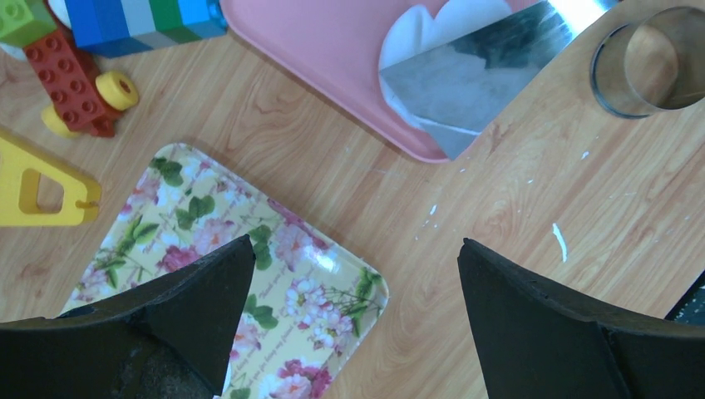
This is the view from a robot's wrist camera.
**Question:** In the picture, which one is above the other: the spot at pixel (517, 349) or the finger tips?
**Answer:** The finger tips.

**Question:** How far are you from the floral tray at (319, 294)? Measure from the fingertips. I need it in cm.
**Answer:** 16.0cm.

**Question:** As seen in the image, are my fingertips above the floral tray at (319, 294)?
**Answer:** Yes.

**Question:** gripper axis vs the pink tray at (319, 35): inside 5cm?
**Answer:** Yes.

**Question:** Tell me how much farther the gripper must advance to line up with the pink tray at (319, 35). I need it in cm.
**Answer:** 18.9cm.

